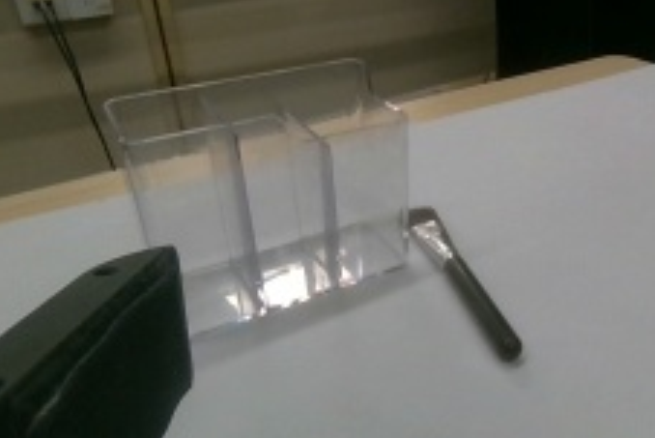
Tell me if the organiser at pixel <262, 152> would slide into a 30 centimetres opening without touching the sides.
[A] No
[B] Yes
[B] Yes

